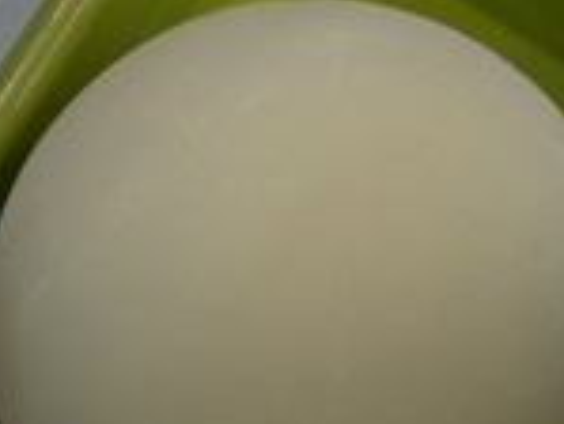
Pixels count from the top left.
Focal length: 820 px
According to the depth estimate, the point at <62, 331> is three inches from the camera.
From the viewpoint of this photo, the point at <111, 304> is three inches away.
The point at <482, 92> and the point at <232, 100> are one inch apart.
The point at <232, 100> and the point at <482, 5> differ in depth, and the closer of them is the point at <232, 100>.
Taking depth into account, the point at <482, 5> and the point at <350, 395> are three inches apart.
